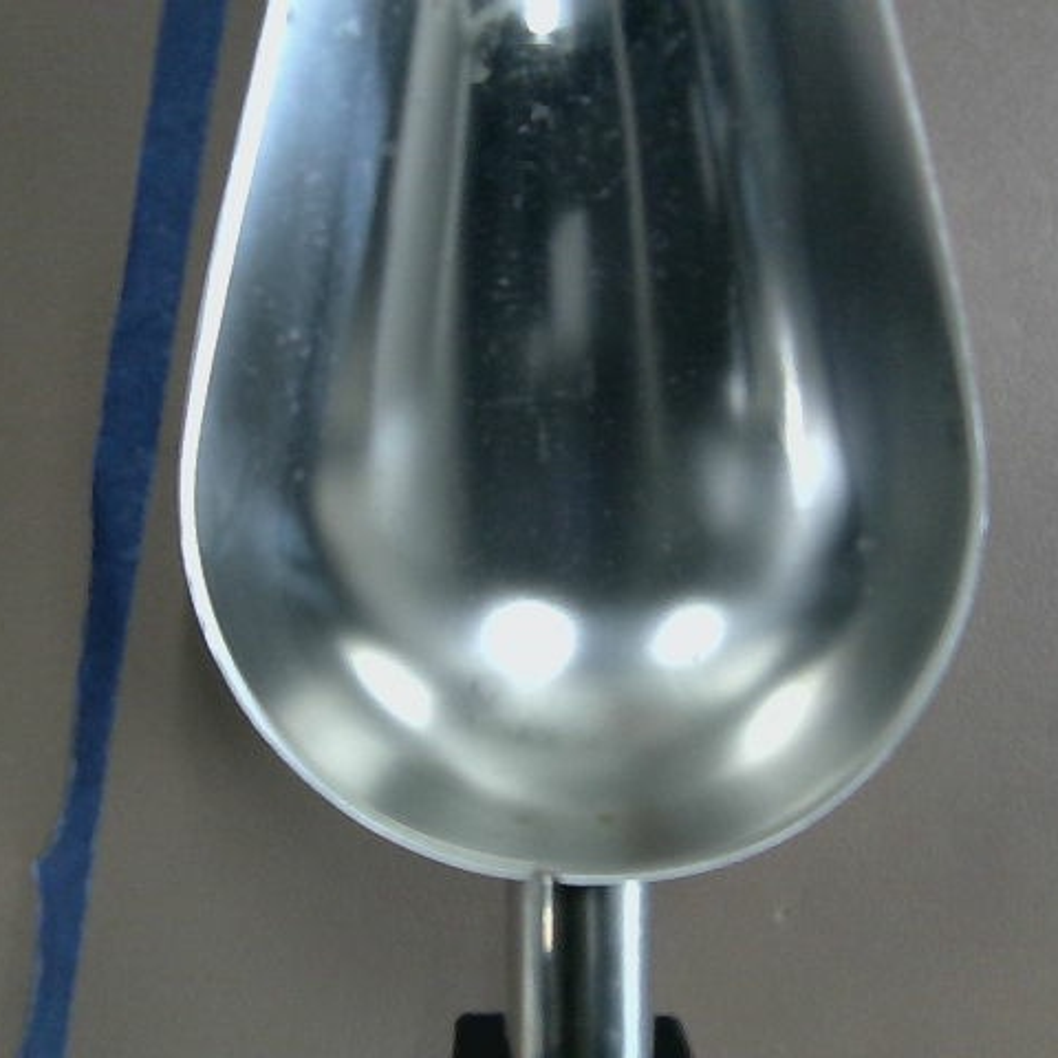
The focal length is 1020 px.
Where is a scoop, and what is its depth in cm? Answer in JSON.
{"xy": [585, 472], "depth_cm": 15.1}
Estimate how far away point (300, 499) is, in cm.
14.9
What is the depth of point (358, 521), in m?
0.149
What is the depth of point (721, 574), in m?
0.150
